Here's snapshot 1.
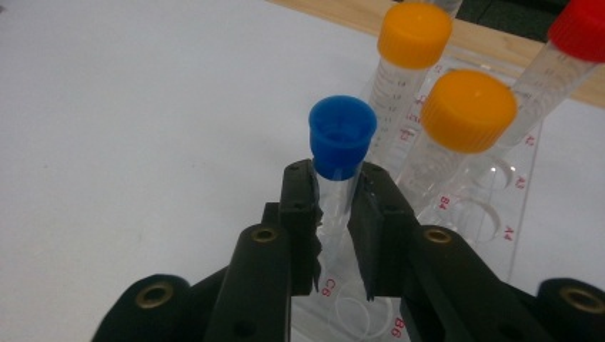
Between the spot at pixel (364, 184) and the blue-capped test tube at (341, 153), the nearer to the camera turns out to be the blue-capped test tube at (341, 153).
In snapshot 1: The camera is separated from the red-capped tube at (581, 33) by nine centimetres.
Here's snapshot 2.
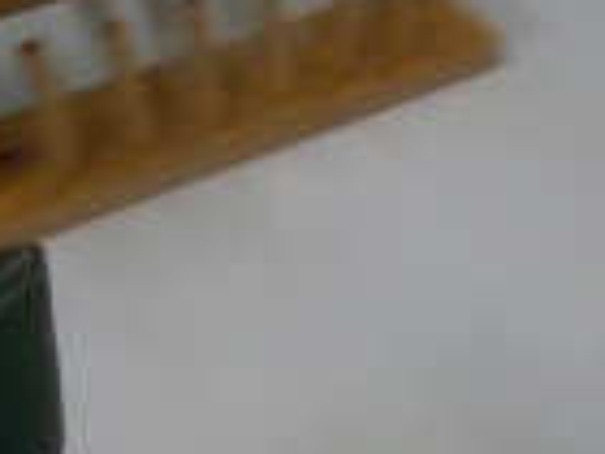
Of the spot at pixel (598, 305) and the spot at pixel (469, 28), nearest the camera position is the spot at pixel (598, 305).
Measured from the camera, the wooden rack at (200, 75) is thirty-eight centimetres away.
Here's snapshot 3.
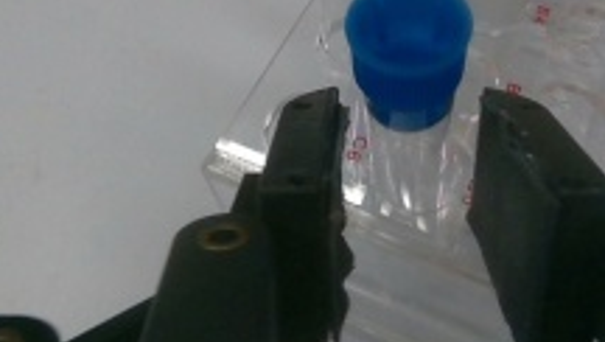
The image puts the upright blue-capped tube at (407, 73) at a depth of seven centimetres.
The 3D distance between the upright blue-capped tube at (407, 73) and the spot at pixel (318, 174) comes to two centimetres.
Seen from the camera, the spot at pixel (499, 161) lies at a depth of nine centimetres.
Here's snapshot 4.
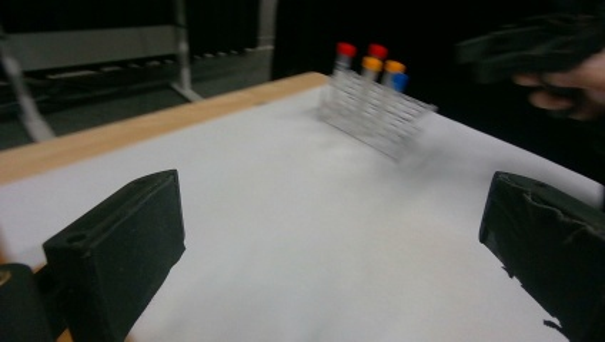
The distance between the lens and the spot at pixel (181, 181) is thirty-five centimetres.
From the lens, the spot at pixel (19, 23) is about one hundred twenty-nine centimetres away.
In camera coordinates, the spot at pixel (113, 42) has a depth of one hundred fifty centimetres.
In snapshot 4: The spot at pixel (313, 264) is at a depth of twenty-nine centimetres.
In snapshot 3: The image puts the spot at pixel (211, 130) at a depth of twenty-one centimetres.
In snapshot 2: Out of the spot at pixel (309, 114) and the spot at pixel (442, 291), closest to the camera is the spot at pixel (442, 291).
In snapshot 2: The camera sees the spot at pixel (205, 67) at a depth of thirty-eight centimetres.
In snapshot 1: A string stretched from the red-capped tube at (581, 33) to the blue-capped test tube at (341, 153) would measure eight centimetres.
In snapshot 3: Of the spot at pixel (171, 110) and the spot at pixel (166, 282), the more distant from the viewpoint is the spot at pixel (171, 110).
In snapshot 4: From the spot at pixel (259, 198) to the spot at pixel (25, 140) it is one hundred fifty centimetres.
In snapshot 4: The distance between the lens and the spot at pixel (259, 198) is thirty-five centimetres.
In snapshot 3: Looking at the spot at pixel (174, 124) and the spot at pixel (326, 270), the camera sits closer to the spot at pixel (326, 270).
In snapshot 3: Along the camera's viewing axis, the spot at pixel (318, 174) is eight centimetres out.
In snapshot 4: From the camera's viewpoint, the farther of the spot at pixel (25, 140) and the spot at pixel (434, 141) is the spot at pixel (25, 140).
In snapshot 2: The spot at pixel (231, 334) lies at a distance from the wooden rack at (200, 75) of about eleven centimetres.
